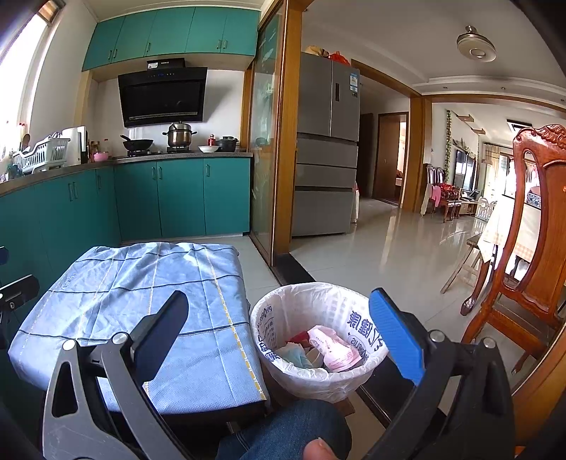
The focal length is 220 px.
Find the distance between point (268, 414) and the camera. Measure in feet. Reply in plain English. 0.7ft from the camera.
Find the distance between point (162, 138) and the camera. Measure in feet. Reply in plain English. 6.2ft from the camera.
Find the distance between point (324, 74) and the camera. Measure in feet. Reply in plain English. 5.4ft from the camera.
